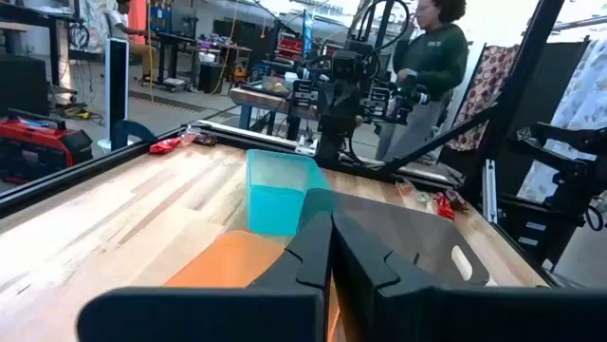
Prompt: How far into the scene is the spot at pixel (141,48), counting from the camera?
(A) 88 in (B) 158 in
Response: B

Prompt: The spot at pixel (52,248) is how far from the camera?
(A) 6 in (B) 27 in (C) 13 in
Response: C

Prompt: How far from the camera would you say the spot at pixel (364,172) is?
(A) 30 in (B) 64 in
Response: A

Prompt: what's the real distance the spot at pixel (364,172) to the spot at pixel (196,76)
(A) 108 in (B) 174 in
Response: B

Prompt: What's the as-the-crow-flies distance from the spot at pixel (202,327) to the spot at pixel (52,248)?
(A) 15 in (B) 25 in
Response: A

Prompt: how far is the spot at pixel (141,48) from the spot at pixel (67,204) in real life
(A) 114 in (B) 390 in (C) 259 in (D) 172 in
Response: D

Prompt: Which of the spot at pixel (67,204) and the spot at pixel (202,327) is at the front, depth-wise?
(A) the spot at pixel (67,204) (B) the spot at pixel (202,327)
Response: B

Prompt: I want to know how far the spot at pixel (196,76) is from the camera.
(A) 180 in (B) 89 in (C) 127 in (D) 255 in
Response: A

